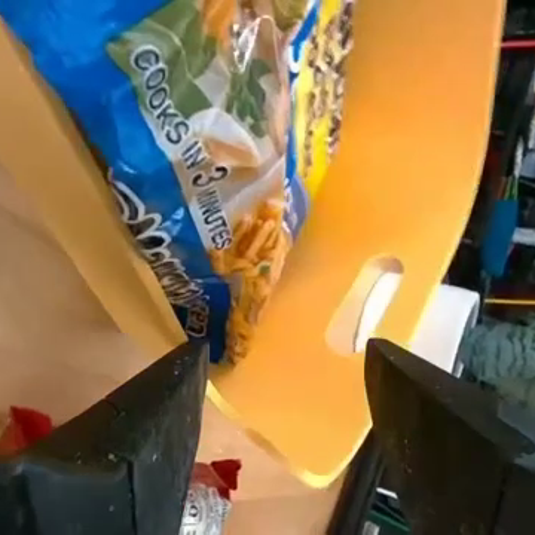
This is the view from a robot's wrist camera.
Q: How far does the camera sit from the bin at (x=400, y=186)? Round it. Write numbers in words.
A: eight inches
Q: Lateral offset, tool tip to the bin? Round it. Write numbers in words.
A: right: two inches
